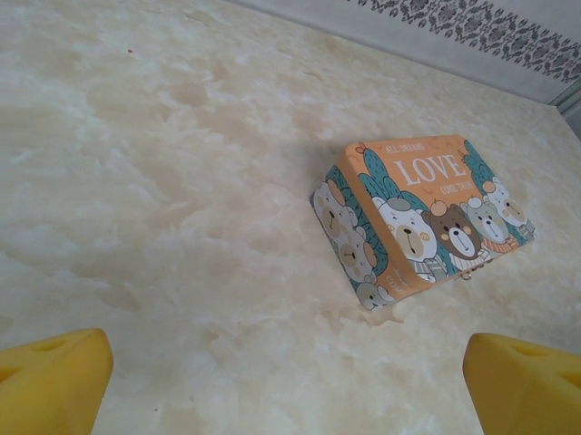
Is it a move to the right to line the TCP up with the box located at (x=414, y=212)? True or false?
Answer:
True
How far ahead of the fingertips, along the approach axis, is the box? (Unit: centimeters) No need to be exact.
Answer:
About 19 centimetres
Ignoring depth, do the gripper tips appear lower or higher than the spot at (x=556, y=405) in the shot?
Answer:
Higher
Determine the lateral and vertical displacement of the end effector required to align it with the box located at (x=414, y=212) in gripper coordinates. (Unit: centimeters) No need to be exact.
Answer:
Right 10 centimetres, then down 5 centimetres
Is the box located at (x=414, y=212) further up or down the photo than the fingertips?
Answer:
Up
